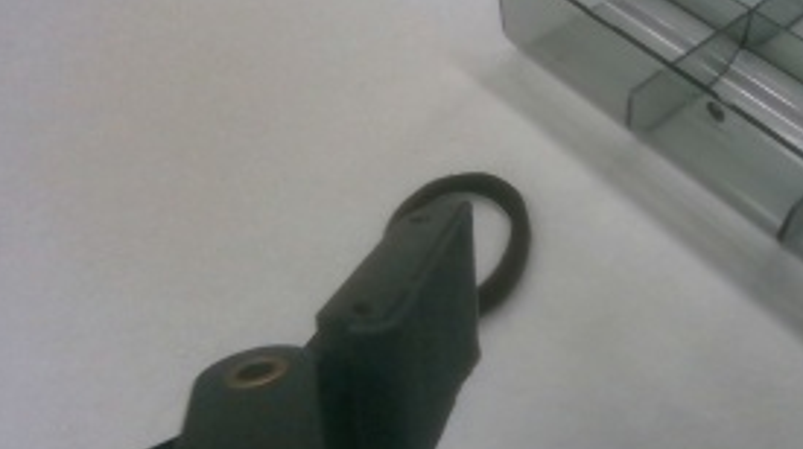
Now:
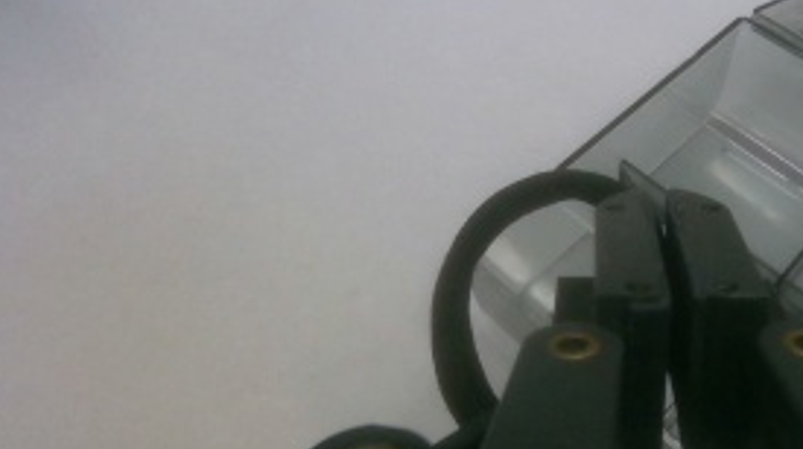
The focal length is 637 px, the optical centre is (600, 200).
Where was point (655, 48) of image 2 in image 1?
out of view
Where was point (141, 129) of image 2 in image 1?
out of view
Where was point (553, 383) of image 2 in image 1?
on the gripper
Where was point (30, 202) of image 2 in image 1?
out of view
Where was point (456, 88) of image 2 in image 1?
out of view
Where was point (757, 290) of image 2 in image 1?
on the gripper
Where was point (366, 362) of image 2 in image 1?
[407, 78]
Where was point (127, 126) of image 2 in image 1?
out of view
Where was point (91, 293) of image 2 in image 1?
[183, 24]
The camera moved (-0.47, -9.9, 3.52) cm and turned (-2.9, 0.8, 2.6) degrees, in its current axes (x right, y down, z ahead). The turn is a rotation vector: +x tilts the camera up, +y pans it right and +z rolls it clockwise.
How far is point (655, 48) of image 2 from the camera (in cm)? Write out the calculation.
Same point in image 1: out of view, so can't triangulate
Estimated depth ~ 26.1 cm
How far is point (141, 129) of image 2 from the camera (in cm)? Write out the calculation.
Same point in image 1: out of view, so can't triangulate
Estimated depth ~ 23.0 cm
